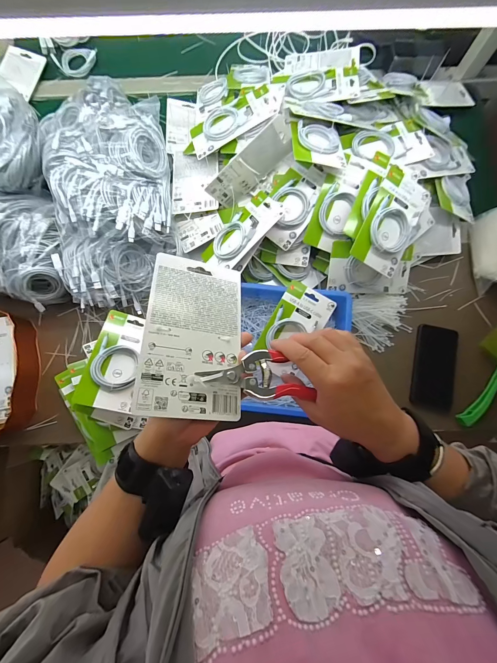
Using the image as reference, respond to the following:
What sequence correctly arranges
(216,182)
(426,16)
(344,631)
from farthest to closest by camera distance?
(426,16) → (216,182) → (344,631)

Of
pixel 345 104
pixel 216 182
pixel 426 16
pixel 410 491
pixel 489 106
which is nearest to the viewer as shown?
pixel 410 491

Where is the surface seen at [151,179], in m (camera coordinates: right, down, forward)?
(-0.187, -0.294, 0.540)

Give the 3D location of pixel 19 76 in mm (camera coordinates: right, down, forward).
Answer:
(-583, -648, 714)

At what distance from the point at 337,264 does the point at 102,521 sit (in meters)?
0.525

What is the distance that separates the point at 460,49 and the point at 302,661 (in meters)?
1.168

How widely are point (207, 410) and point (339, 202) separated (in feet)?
1.583

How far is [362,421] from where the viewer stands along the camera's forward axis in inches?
10.10

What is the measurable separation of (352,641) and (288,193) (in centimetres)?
60.5

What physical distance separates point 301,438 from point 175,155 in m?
0.634

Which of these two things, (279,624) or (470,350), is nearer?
(279,624)

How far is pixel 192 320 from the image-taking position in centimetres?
29.4

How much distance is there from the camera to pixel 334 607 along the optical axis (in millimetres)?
176

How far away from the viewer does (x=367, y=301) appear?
59.3 cm

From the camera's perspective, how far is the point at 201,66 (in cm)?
77.6

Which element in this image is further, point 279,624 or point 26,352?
point 26,352

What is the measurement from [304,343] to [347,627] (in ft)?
0.646

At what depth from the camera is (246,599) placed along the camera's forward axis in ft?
0.558

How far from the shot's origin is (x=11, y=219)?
54.6 cm

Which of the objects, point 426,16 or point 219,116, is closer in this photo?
point 219,116

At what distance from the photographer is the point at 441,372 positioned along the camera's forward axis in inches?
22.82

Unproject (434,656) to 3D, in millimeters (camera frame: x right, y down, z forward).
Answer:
(102, 178, 154)

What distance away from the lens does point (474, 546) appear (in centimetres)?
19.2
